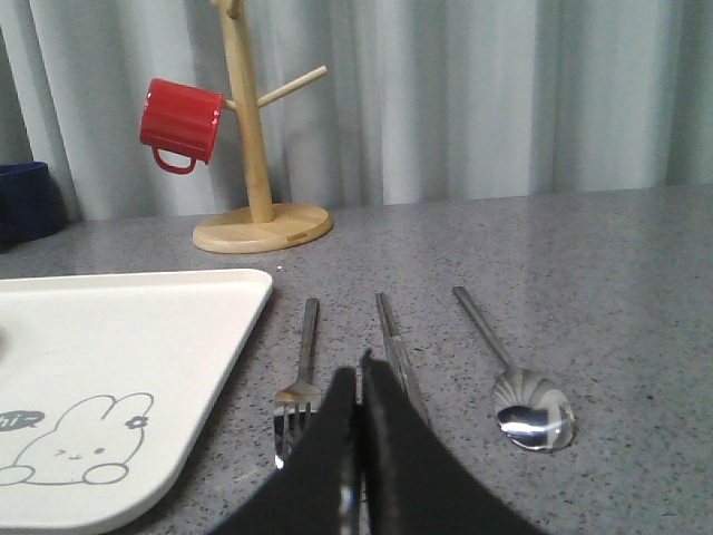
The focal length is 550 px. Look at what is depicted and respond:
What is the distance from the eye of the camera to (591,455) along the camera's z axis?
0.246 metres

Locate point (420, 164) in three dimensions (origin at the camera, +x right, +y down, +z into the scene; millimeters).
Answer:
(80, -106, 648)

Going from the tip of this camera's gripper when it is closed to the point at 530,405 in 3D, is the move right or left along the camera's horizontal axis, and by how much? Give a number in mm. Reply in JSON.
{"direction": "right", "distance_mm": 86}

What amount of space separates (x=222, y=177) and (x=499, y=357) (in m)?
0.457

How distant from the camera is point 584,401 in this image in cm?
28.3

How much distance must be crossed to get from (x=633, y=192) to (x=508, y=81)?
0.636ft

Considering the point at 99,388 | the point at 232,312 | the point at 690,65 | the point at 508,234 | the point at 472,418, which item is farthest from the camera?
the point at 690,65

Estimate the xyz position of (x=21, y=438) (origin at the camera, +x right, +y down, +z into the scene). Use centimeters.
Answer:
(-17.0, 9.4, 28.4)

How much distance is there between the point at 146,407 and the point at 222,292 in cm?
15.2

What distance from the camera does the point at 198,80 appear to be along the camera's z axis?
62.7cm

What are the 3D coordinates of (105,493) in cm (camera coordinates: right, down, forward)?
(-10.9, 10.5, 24.3)

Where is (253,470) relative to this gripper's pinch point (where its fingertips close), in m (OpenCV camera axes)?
(-0.048, 0.067, 0.136)

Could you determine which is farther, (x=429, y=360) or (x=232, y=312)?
(x=232, y=312)

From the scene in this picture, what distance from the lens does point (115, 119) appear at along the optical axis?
67.7 centimetres

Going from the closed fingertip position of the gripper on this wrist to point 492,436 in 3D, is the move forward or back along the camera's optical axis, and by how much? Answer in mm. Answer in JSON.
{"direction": "forward", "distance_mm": 147}

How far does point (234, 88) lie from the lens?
53.8 centimetres

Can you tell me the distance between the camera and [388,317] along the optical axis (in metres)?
0.382

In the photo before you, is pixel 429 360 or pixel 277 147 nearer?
pixel 429 360

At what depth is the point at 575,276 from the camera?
428 mm

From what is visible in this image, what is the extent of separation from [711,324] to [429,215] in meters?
0.311

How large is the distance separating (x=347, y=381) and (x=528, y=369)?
0.237m

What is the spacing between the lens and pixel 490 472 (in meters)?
0.241

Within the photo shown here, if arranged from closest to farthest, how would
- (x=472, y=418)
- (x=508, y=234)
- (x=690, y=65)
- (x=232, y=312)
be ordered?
1. (x=472, y=418)
2. (x=232, y=312)
3. (x=508, y=234)
4. (x=690, y=65)

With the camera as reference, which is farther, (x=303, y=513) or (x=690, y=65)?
(x=690, y=65)

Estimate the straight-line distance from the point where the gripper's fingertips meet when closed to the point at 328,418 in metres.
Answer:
0.028

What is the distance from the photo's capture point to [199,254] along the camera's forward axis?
0.538m

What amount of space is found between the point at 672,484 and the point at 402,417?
19.7cm
